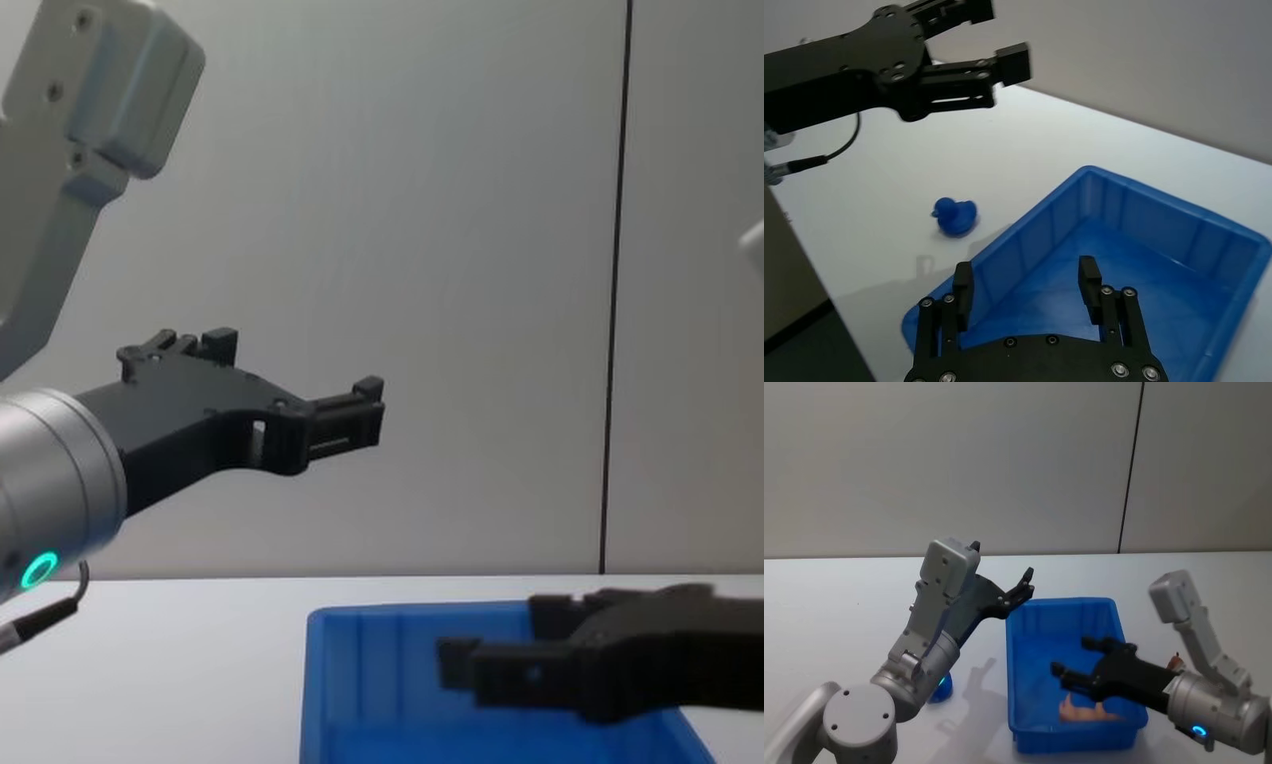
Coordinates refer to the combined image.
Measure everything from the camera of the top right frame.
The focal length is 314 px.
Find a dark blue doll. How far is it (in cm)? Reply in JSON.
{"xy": [954, 216], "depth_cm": 37.0}
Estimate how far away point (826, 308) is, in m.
0.999
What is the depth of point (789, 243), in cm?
85.3
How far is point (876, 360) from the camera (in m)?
0.280
